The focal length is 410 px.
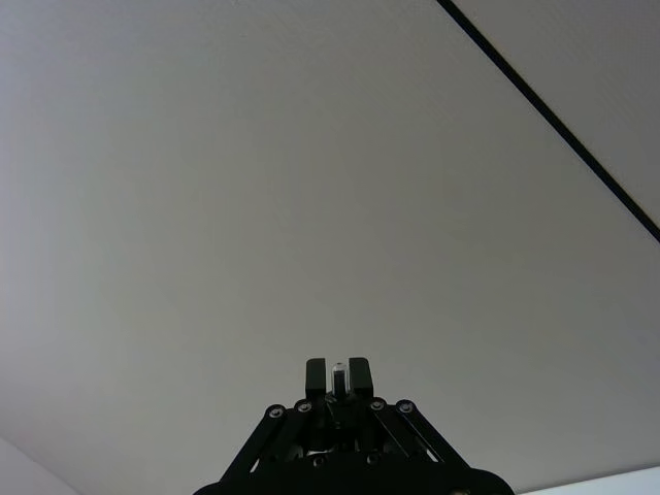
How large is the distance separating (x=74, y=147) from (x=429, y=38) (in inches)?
10.13

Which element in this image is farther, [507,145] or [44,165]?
[44,165]

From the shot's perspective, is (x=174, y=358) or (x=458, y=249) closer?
(x=458, y=249)

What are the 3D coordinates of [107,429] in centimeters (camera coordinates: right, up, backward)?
(-30.1, -24.9, -55.1)

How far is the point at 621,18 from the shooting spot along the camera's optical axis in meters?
0.161

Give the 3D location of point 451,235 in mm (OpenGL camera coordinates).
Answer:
(71, 7, -236)

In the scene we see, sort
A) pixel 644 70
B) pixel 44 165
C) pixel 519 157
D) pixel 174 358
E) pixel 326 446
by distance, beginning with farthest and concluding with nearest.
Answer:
pixel 174 358
pixel 44 165
pixel 519 157
pixel 644 70
pixel 326 446

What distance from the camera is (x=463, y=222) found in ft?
0.751

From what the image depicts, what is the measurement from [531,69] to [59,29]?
0.269 metres

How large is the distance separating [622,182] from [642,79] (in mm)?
46

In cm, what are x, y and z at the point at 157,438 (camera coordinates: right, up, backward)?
(-21.8, -24.4, -51.4)

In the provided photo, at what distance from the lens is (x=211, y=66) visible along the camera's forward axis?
22.5 centimetres

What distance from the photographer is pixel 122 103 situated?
0.854 feet

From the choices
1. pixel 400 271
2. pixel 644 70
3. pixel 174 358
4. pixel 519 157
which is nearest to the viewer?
pixel 644 70

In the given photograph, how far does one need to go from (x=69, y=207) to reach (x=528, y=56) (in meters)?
0.343

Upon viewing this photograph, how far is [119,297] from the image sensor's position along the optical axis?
0.377m

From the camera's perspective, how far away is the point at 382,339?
0.298 metres

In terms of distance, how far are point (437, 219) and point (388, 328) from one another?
9.6 cm

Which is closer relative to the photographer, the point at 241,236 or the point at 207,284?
the point at 241,236

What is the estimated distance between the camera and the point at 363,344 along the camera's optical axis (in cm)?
30.7

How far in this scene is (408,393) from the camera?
320 millimetres

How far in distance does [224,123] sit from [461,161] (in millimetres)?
139

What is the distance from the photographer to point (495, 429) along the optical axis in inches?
12.23
